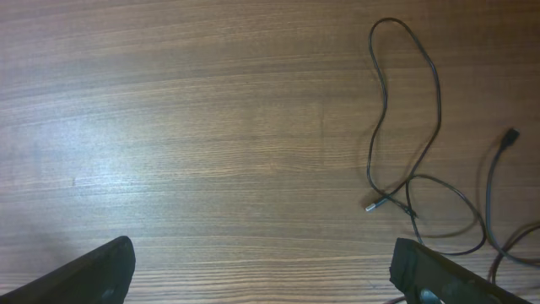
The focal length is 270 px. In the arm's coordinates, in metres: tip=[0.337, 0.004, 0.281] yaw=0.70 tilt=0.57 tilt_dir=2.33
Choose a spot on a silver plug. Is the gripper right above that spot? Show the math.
Silver plug: pixel (373, 206)
Where the gripper would land: (276, 205)
Gap right in the image ≈ 0.133 m
Gap up in the image ≈ 0.001 m
Image right, in the arm's axes = (cos(yaw), sin(yaw)) = (cos(0.70), sin(0.70)) = (0.765, 0.644)
Image up, in the arm's axes = (-sin(yaw), cos(yaw)) = (-0.644, 0.765)
Move = gap right × image right + gap up × image up = 0.133 × (0.765, 0.644) + 0.001 × (-0.644, 0.765) = (0.101, 0.086) m
Goal = tip + move = (0.337, 0.004) + (0.101, 0.086) = (0.438, 0.090) m
Length of the move = √(0.101² + 0.086²) = 0.133 m
Lined up (within 0.02 m)? 0.133 ≥ 0.02, so no
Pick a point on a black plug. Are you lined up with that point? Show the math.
Black plug: pixel (509, 138)
Where the gripper would land: (276, 205)
Gap right in the image ≈ 0.323 m
Gap up in the image ≈ 0.095 m
Image right, in the arm's axes = (cos(yaw), sin(yaw)) = (cos(0.70), sin(0.70)) = (0.765, 0.644)
Image up, in the arm's axes = (-sin(yaw), cos(yaw)) = (-0.644, 0.765)
Move = gap right × image right + gap up × image up = 0.323 × (0.765, 0.644) + 0.095 × (-0.644, 0.765) = (0.186, 0.281) m
Goal = tip + move = (0.337, 0.004) + (0.186, 0.281) = (0.523, 0.285) m
Length of the move = √(0.186² + 0.281²) = 0.337 m
Lined up (within 0.02 m)? 0.337 ≥ 0.02, so no
